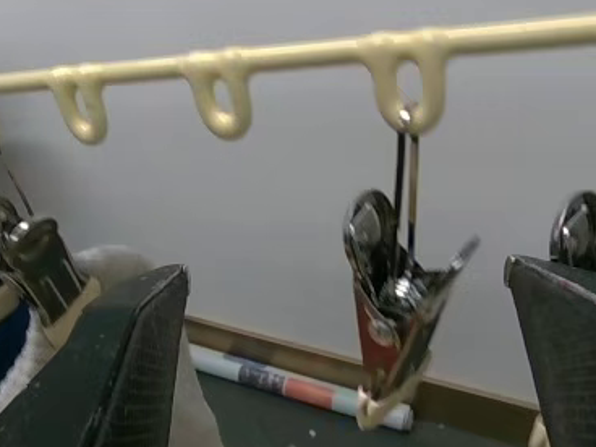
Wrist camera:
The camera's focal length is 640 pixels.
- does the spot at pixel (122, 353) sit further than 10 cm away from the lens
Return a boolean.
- false
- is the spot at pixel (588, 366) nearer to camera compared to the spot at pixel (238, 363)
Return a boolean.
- true
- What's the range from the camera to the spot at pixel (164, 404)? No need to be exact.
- around 9 cm
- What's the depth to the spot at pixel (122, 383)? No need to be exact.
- around 7 cm
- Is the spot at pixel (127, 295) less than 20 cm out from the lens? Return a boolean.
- true
